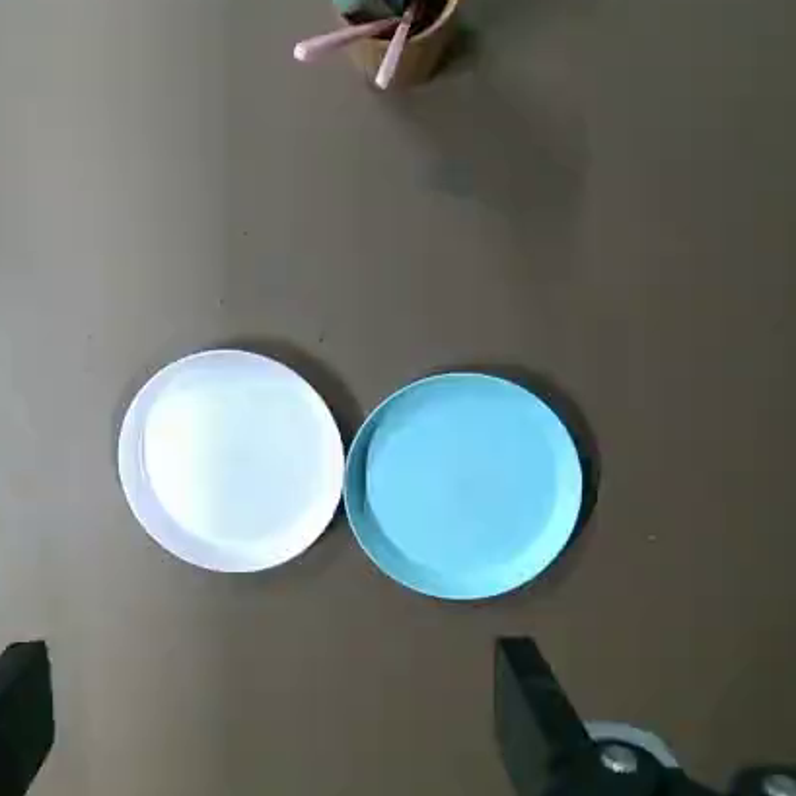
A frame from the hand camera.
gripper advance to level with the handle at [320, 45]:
252 millimeters
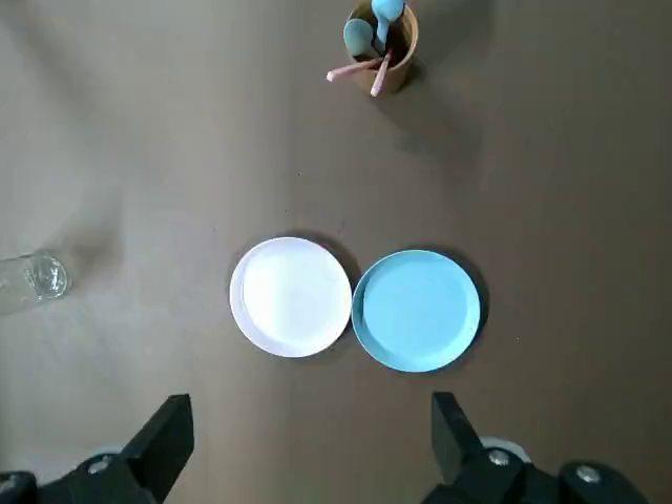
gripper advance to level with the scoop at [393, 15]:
304 millimeters
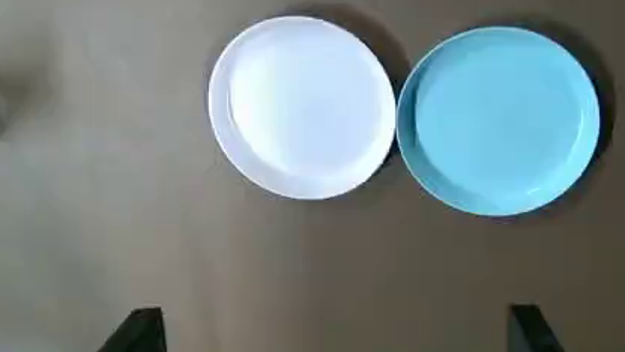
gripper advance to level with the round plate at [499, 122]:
393 millimeters
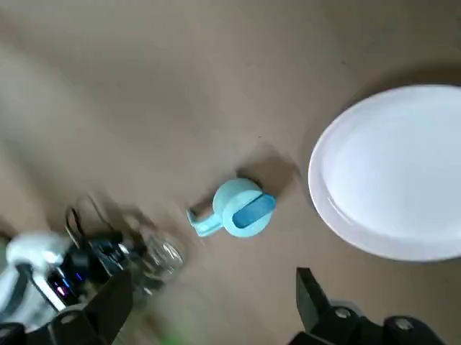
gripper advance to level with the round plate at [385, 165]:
130 millimeters
